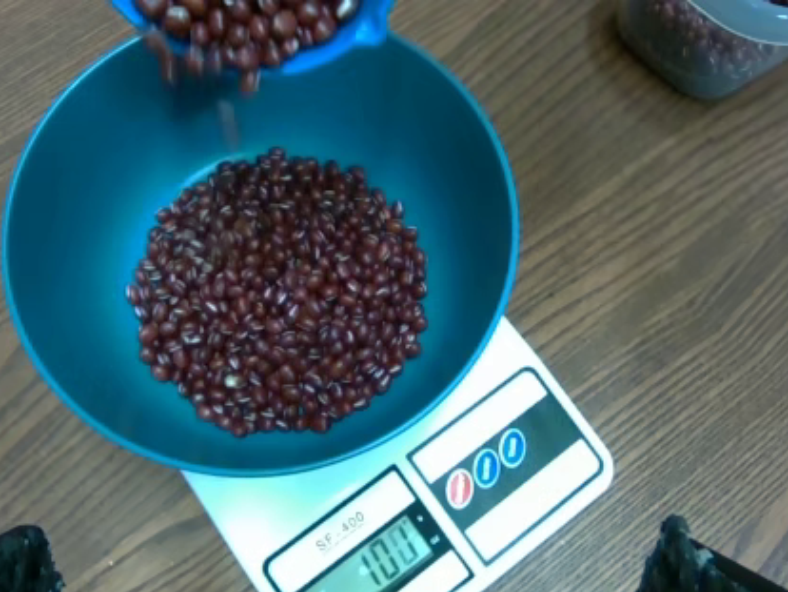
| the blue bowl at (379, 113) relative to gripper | 0.4 inches right, 1.8 inches up, 7.7 inches forward |
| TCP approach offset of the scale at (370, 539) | 4.8 inches |
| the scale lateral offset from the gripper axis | 0.2 inches right |
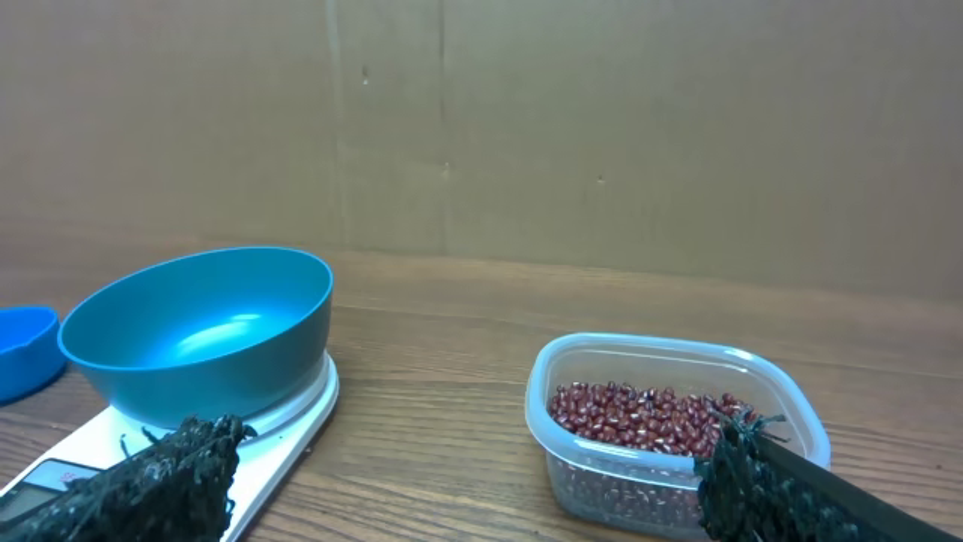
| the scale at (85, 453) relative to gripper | 10.0 inches left, 6.6 inches down, 6.3 inches forward |
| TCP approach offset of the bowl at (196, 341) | 10.2 inches |
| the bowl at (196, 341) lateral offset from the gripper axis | 9.0 inches left |
